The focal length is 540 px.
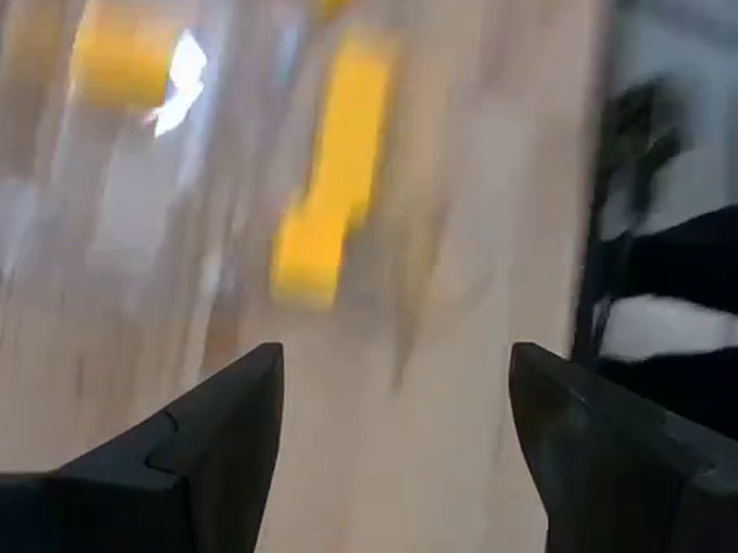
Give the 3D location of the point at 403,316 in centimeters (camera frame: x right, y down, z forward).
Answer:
(1.9, 2.2, 30.5)

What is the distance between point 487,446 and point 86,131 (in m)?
0.276

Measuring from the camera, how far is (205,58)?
10.33 inches

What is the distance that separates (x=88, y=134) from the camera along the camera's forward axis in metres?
0.238

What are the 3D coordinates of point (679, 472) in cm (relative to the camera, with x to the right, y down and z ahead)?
(3.5, 2.2, 6.1)

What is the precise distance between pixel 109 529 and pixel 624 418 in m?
0.064

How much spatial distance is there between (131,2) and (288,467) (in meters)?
0.239

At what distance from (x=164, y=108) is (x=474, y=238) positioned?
0.619 feet

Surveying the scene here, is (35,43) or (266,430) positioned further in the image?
(35,43)

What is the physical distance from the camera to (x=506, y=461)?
33.1 centimetres

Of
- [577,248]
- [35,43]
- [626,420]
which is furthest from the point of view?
[577,248]

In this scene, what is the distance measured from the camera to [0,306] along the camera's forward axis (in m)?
0.219

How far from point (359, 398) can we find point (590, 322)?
178mm

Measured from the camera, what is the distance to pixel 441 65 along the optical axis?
0.326 m

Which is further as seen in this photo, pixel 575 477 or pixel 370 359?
pixel 370 359

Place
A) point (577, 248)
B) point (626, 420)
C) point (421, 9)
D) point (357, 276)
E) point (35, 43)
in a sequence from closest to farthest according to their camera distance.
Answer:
point (626, 420), point (35, 43), point (357, 276), point (421, 9), point (577, 248)

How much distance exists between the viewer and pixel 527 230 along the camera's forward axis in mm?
348

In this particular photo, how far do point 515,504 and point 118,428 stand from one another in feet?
0.779

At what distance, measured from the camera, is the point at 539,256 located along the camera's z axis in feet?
1.152

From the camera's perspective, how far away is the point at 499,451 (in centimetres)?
33.0

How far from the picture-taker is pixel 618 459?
0.072 meters

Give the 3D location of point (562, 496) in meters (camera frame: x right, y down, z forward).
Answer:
(0.031, 0.035, 0.086)

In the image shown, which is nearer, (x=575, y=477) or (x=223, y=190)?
(x=575, y=477)
